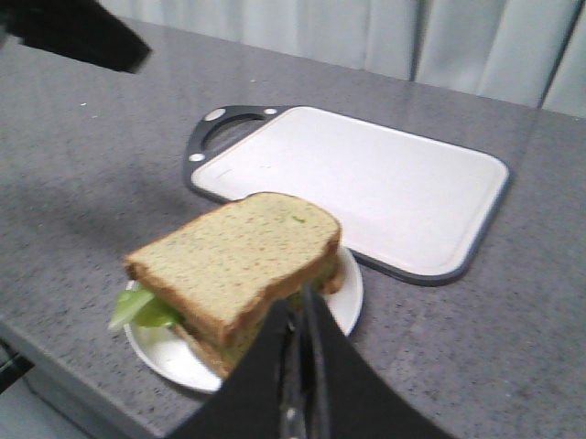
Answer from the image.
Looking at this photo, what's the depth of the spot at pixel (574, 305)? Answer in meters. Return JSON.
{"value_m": 0.368}
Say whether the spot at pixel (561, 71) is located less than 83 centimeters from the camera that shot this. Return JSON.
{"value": true}
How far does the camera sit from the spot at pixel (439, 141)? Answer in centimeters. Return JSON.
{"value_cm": 57.8}
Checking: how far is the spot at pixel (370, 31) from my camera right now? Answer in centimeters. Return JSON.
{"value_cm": 73.0}
